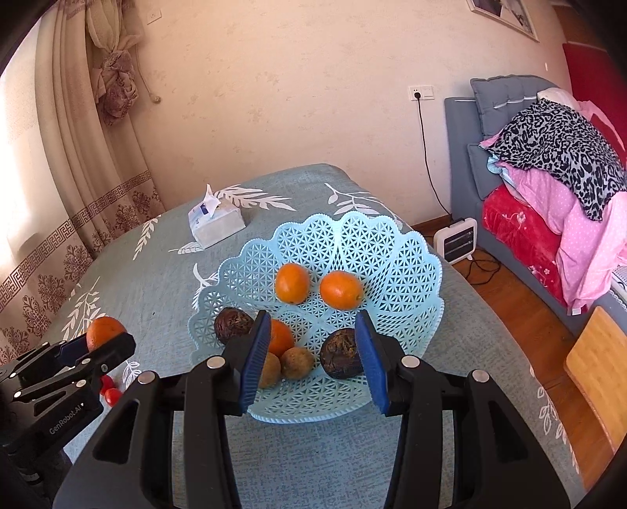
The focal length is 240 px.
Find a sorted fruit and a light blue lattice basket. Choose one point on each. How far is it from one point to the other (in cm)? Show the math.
Sorted fruit: at (340, 289), depth ≈ 20.8 cm
Light blue lattice basket: at (395, 266), depth ≈ 21.5 cm
Difference across the image ≈ 5.6 cm
Depth difference = 21.5 − 20.8 = 0.7 cm
Total distance = √(difference across the image² + depth difference²) = √(5.6² + 0.7²) = 5.6 cm
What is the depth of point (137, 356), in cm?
23.0
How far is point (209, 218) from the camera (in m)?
0.388
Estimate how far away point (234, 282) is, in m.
0.249
